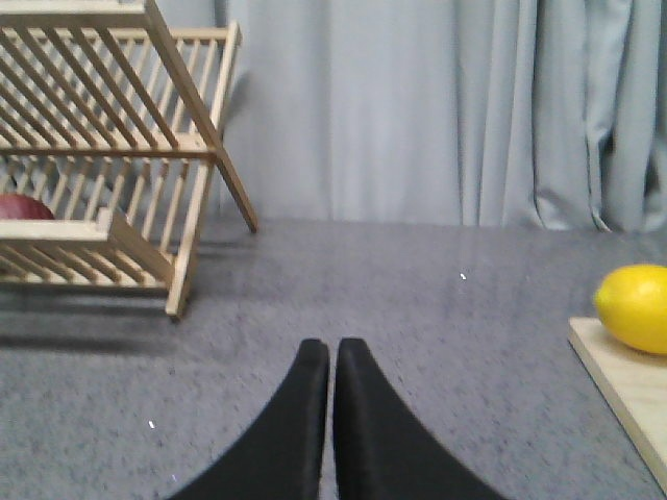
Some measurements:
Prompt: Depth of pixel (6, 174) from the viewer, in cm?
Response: 63.9 centimetres

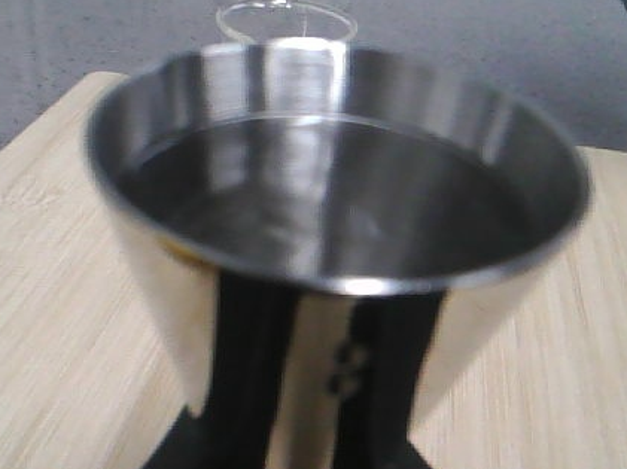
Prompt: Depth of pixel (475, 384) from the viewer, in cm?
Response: 20.6 centimetres

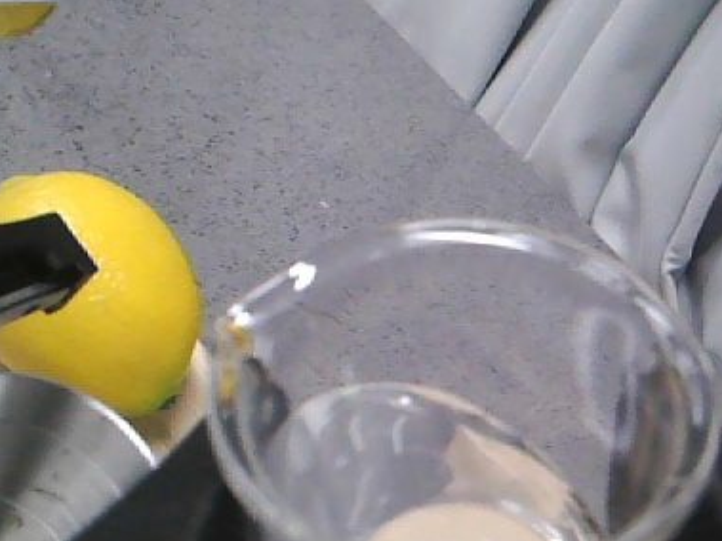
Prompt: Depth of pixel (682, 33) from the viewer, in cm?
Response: 54.9 centimetres

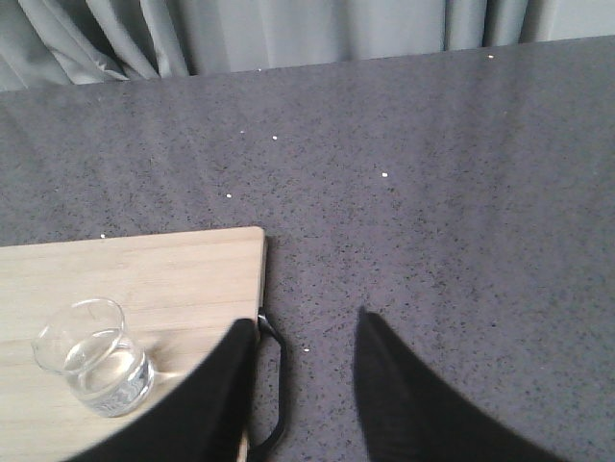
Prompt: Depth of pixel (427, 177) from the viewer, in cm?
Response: 44.8 centimetres

